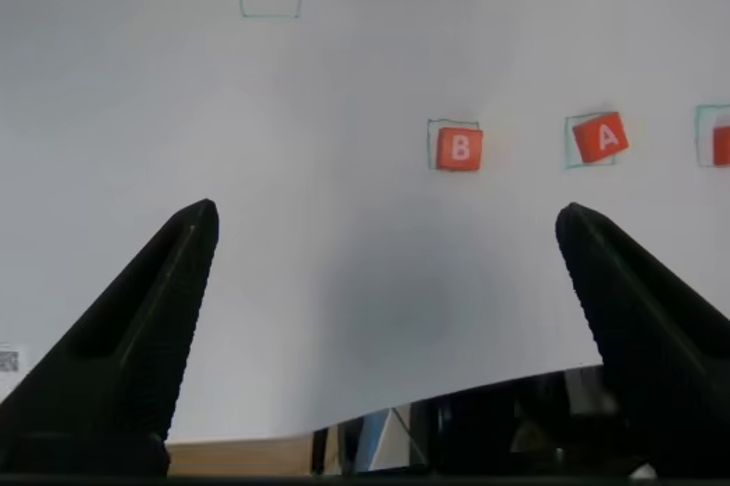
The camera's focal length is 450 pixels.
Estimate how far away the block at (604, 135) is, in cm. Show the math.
Physical size ≈ 3.4 cm
Opposite edges: (577, 145), (622, 130)
Size in the image = sqrt((622 - 577)^2 + (145 - 130)^2) = 47 px
Depth = focal length * physical size / size in the image = 450 * 3.4 / 47 = 32.6 cm
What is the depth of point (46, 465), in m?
0.059
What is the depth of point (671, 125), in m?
0.355
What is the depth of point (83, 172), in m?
0.328
